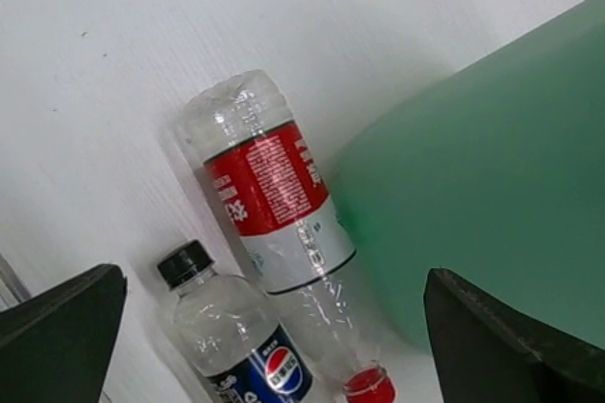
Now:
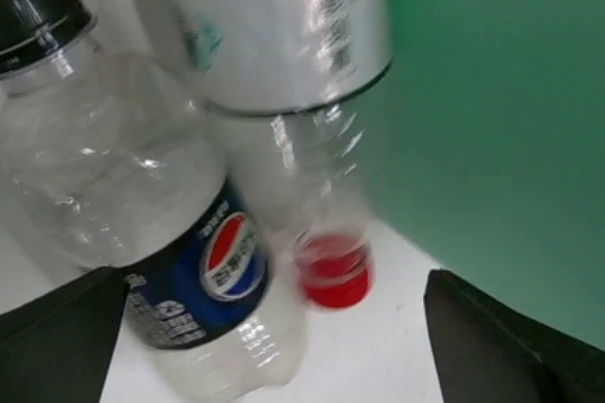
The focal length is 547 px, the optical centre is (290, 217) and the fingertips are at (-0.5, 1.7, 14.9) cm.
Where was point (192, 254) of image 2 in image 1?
[259, 364]
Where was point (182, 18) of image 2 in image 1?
[249, 256]
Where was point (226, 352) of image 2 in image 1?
out of view
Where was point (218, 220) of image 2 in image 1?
[271, 348]
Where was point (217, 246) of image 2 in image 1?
[271, 361]
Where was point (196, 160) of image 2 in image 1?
[261, 316]
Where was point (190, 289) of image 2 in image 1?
[259, 385]
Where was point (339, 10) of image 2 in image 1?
[312, 235]
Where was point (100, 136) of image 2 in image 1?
[216, 309]
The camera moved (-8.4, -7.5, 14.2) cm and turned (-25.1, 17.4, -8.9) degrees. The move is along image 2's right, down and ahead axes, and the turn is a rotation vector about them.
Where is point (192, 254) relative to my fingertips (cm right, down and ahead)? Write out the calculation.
Same point in image 1: (259, 364)
Lens distortion: small
Without the rotation = (259, 364) rotated by (25.1, -17.4, 8.9) degrees = (79, 100)
Shift in y = 100 − 254 = -154 px
Pixels from centre = 100 − 217 = -117 px
Depth = (focal length × move down − pixels from centre × move ahead) / shift = (547 × (-7.5) − (-117) × 14.2) / (-154) = (-4102.5 − (-1661.4)) / (-154) = -2441.1 / (-154) = 15.9 cm
Right of the camera = (x − centre x) × depth / focal length = (192 − 290) × 15.9 / 547 = -2.8 cm
Down from the camera = (y − centre y) × depth / focal length = (254 − 217) × 15.9 / 547 = 1.1 cm
From the fingertips = (right, down, depth) − fingertips = (-2.8, 1.1, 15.9) − (-0.5, 1.7, 14.9) = (-2.3, -0.6, 1.0) cm
Is that point where the fingertips would close? maybe
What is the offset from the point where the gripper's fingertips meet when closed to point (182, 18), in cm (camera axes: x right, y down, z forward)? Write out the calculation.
Same point in image 1: (249, 256)
Lens distortion: small
Without the rotation = (249, 256) rotated by (25.1, -17.4, 8.9) degrees = (74, -24)
Shift in x = 74 − 182 = -108 px
Pixels from centre = 74 − 290 = -216 px
Depth = (focal length × move right − pixels from centre × move ahead) / shift = (547 × (-8.4) − (-216) × 14.2) / (-108) = (-4594.8 − (-3067.2)) / (-108) = -1527.6 / (-108) = 14.1 cm
Right of the camera = (x − centre x) × depth / focal length = (182 − 290) × 14.1 / 547 = -2.8 cm
Down from the camera = (y − centre y) × depth / focal length = (18 − 217) × 14.1 / 547 = -5.1 cm
From the fingertips = (right, down, depth) − fingertips = (-2.8, -5.1, 14.1) − (-0.5, 1.7, 14.9) = (-2.3, -6.8, -0.8) cm
Is that point where the fingertips would close? no
